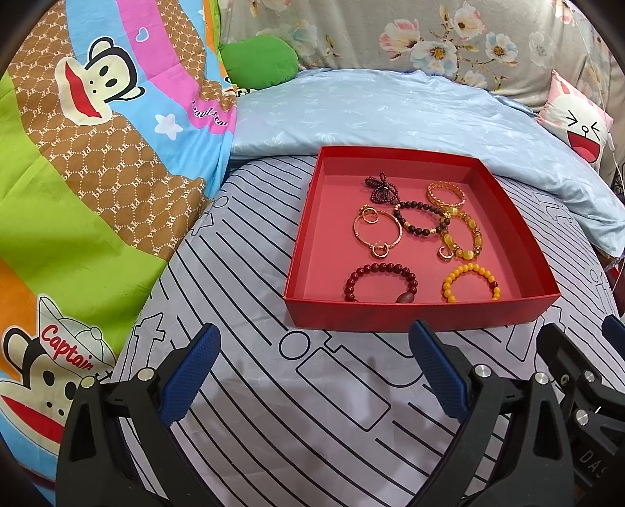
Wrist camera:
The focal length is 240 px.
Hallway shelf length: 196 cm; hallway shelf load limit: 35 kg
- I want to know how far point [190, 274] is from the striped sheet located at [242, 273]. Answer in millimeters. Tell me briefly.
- ~63mm
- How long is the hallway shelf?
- The hallway shelf is 196 cm long.
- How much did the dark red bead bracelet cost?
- The photo can't tell me what it cost.
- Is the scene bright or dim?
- The scene is brightly and fairly evenly lit.
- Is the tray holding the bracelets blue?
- No, it's red.
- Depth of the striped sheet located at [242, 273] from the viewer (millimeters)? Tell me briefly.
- 236mm, roughly.
